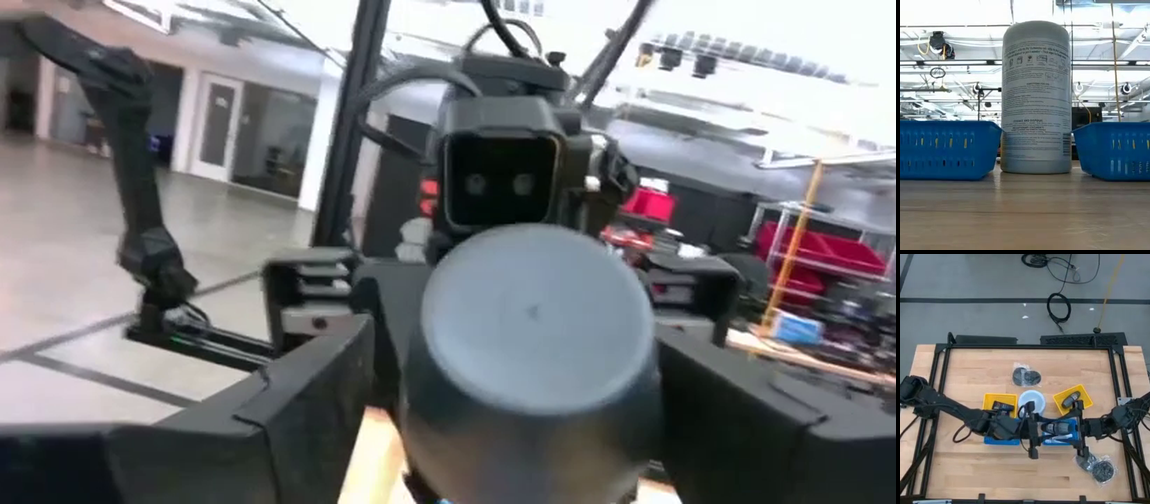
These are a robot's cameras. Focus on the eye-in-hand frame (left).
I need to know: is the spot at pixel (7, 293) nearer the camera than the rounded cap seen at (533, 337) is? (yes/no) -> No
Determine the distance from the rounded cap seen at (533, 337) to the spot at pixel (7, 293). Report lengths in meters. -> About 3.250 meters apart.
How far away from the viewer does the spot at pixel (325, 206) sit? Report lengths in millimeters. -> Maybe 615 millimeters.
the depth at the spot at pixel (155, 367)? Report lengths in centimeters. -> It's roughly 203.0 centimeters from the lens.
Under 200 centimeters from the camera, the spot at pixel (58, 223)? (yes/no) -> No
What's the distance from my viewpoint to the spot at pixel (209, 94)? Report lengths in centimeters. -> I'd say 477.0 centimeters.
